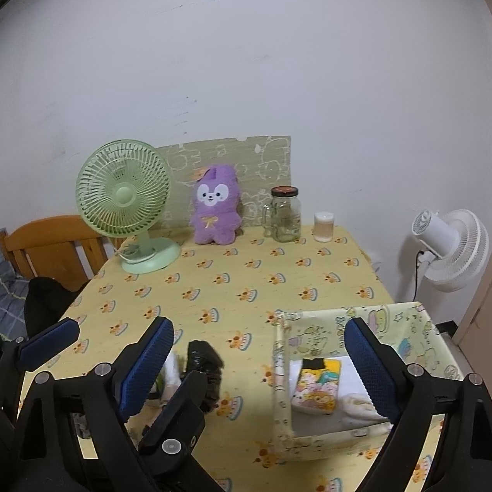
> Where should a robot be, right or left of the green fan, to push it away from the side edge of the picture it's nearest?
Left
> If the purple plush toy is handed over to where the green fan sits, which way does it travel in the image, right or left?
Left
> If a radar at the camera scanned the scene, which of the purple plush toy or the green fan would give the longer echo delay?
The purple plush toy
